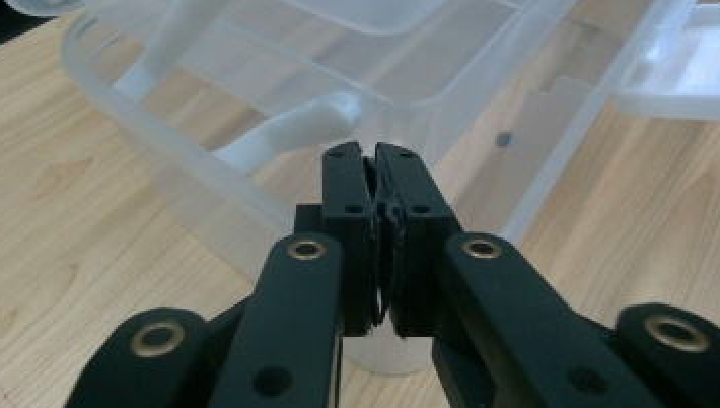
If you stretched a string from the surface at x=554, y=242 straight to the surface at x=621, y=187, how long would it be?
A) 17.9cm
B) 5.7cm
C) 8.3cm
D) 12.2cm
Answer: B) 5.7cm
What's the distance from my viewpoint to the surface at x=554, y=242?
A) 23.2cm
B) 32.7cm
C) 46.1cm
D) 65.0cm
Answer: A) 23.2cm
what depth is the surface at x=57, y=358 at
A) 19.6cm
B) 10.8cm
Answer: A) 19.6cm
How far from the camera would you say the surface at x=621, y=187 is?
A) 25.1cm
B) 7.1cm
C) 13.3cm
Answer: A) 25.1cm
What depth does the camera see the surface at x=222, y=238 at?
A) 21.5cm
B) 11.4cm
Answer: A) 21.5cm
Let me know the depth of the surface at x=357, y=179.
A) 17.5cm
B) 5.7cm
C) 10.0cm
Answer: C) 10.0cm
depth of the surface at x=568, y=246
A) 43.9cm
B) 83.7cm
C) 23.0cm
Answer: C) 23.0cm
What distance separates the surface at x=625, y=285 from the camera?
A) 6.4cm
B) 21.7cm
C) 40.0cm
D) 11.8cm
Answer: B) 21.7cm
